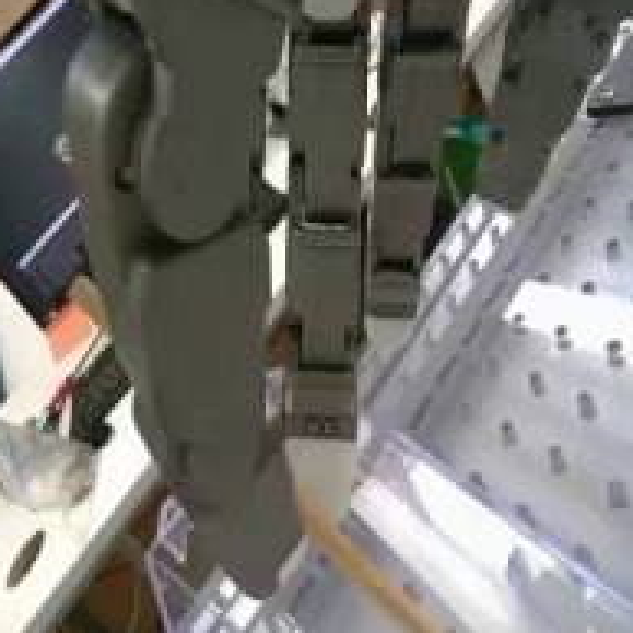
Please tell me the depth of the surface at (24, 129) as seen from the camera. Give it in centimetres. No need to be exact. 75 cm
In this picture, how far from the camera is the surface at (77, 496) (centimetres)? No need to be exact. 55 cm
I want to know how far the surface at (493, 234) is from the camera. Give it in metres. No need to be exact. 0.31 m
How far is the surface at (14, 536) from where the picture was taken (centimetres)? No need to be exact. 61 cm
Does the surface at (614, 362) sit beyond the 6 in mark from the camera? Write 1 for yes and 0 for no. 1
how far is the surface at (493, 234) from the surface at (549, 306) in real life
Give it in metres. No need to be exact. 0.07 m
